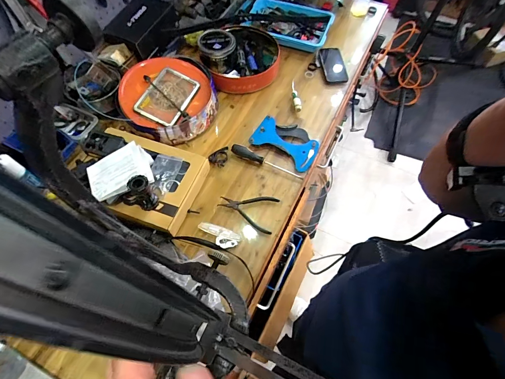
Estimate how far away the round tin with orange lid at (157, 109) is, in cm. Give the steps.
Opposite edges: (117, 101), (218, 101)
Real span: about 30.5 cm
Apparent span = 218 - 117 = 101 px
Focal length: about 280 px
Depth = focal length * real span / apparent span = 280 * 30.5 / 101 = 84.6 cm
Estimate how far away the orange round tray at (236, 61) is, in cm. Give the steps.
Opposite edges: (199, 58), (280, 58)
Real span: about 28.2 cm
Apparent span = 280 - 199 = 81 px
Depth = focal length * real span / apparent span = 280 * 28.2 / 81 = 97.5 cm
